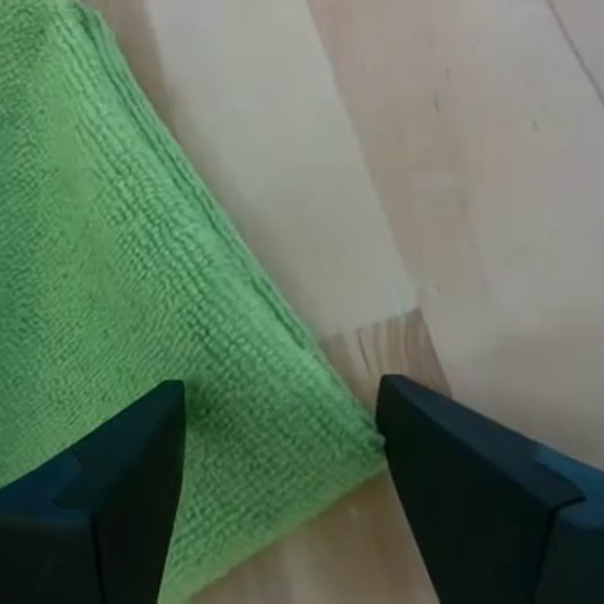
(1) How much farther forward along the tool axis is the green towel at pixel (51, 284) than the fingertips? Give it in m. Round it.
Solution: Roughly 0.03 meters
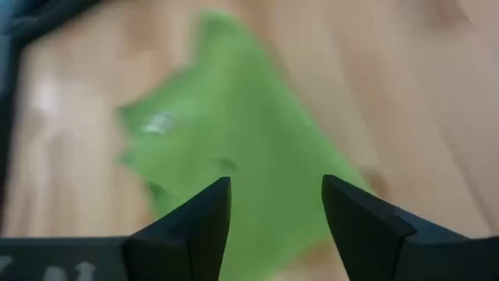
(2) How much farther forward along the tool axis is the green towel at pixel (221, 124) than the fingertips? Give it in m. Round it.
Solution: Roughly 0.12 meters
